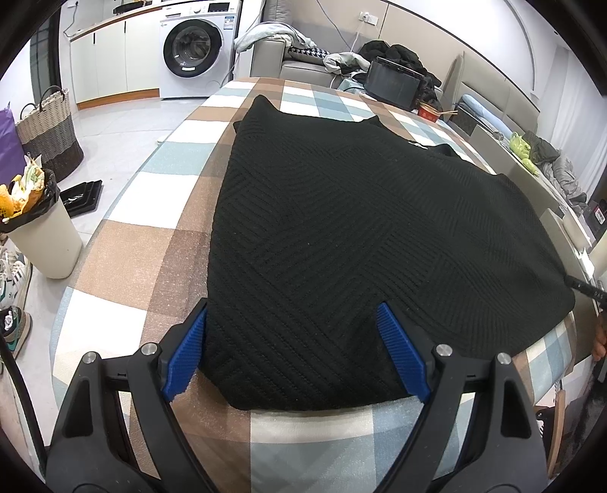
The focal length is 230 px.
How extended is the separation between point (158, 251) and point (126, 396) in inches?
4.26

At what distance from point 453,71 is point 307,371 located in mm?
3387

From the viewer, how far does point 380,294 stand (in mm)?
146

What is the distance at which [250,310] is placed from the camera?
117mm

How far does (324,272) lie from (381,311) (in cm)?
4.6

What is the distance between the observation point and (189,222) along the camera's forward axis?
7.10 inches

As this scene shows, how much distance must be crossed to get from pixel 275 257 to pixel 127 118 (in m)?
2.21

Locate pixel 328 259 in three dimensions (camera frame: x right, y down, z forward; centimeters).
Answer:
(2.0, 1.1, 15.3)

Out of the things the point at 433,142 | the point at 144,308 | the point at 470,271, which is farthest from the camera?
the point at 433,142

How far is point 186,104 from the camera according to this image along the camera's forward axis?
1640 mm

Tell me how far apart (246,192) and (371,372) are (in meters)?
0.15

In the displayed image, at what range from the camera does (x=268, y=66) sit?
4.116 ft

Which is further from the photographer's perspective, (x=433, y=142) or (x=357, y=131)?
(x=433, y=142)

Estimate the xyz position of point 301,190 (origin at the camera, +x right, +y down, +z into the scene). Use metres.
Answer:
(0.002, -0.042, 0.188)

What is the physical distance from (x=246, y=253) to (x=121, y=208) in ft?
0.48

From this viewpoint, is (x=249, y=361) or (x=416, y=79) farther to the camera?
(x=416, y=79)

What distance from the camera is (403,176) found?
9.69 inches

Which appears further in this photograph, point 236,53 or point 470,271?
point 236,53

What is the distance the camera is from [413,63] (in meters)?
1.46

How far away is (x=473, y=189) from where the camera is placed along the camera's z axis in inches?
11.00

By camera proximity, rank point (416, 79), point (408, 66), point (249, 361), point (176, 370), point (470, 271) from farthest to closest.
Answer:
1. point (408, 66)
2. point (416, 79)
3. point (470, 271)
4. point (249, 361)
5. point (176, 370)

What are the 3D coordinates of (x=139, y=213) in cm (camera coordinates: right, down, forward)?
(-14.2, -2.6, 17.5)

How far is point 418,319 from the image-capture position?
0.457ft
